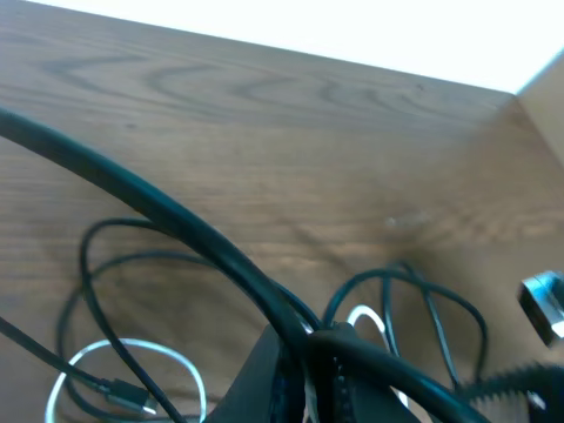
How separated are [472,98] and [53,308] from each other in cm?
78.9

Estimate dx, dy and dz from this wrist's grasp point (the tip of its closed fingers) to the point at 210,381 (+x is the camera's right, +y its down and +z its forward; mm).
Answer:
(-63, 102, 213)

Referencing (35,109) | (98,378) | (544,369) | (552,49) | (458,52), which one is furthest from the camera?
(552,49)

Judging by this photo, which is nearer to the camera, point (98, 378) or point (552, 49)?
point (98, 378)

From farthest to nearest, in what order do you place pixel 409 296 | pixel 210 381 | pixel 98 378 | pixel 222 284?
pixel 409 296, pixel 222 284, pixel 210 381, pixel 98 378

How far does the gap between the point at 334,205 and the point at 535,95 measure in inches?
25.83

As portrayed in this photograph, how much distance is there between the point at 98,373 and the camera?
28.5 cm

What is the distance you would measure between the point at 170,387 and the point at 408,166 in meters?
0.424

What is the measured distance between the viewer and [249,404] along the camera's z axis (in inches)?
2.33

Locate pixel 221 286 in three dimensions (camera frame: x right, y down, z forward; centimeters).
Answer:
(-5.5, 6.8, 35.4)

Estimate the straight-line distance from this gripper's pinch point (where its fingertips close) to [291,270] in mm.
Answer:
294

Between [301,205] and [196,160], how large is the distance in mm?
124

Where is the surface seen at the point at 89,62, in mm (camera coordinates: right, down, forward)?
(-209, -163, 431)

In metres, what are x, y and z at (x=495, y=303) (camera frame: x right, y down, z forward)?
(0.276, 0.120, 0.473)

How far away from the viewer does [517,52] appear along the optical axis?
71.9 centimetres

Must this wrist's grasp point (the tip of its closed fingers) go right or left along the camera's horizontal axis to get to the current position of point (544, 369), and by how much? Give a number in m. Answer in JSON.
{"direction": "right", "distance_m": 0.150}

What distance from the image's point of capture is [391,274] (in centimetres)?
43.5

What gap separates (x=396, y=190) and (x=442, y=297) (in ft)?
0.503

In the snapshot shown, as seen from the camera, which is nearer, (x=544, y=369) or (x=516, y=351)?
(x=544, y=369)

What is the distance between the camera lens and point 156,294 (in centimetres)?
32.9

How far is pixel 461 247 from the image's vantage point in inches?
19.83

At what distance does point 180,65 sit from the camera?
0.482m

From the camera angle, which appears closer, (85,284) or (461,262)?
(85,284)

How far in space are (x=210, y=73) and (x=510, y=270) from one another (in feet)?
1.614

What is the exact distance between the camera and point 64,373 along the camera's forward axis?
278 mm

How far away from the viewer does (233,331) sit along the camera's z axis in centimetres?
33.5

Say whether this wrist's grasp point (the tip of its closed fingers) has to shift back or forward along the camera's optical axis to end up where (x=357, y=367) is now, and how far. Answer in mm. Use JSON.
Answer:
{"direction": "back", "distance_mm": 26}
